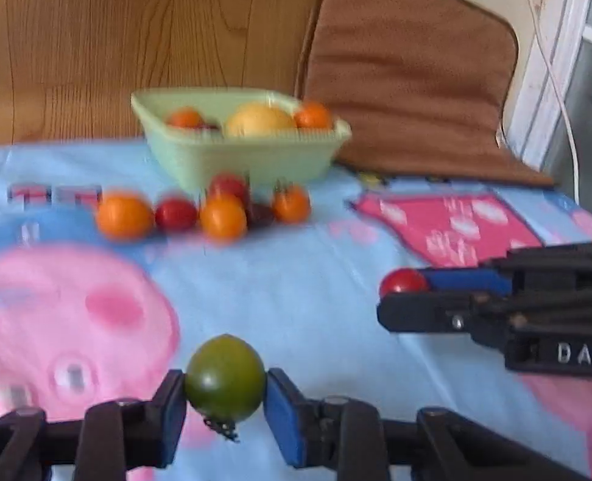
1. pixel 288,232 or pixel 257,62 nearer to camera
pixel 288,232
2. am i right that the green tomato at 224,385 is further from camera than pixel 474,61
No
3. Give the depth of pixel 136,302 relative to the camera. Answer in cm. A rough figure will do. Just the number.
24
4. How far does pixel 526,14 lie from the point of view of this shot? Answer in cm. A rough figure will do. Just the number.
63
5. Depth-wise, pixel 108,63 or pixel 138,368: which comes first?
pixel 138,368
